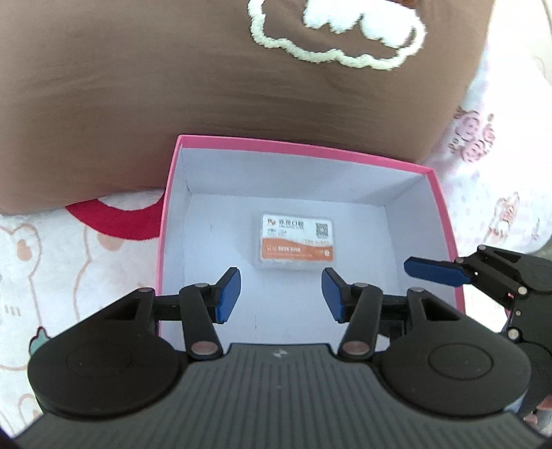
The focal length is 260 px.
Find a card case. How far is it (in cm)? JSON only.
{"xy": [296, 241], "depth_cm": 24.0}
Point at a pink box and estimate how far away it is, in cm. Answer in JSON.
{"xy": [304, 147], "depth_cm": 21.3}
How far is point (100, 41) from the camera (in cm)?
11.9
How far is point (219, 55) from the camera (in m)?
0.158
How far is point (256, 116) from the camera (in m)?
0.196
